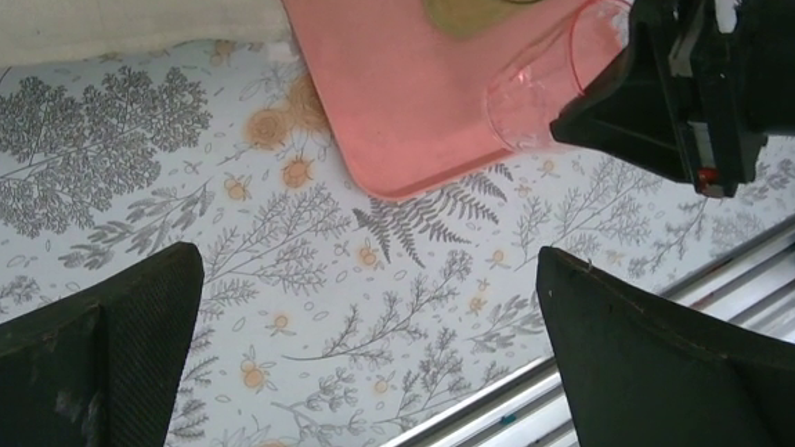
### how far forward must the claw go to be level with the tray seen at (382, 119)
9.0 inches

### L/R offset to the tray seen at (382, 119) from the tips?
0.4 inches to the right

